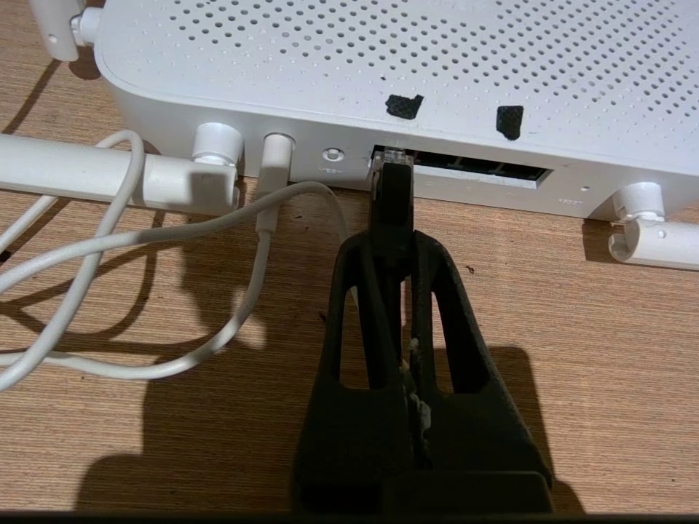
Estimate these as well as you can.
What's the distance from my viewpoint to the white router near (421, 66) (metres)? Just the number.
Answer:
0.135
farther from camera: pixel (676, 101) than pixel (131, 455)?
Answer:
Yes.
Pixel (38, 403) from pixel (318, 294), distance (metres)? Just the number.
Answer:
0.081
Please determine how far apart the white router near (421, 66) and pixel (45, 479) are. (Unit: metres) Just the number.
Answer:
0.149
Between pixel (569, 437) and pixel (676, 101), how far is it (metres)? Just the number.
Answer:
0.109
